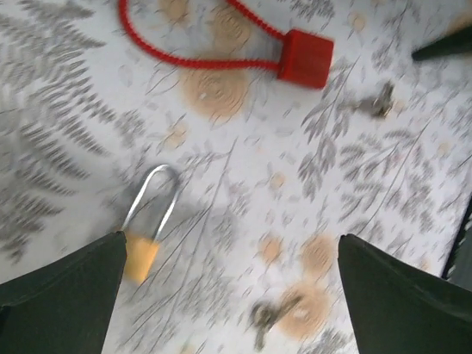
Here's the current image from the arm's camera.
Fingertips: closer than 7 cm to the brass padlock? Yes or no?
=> No
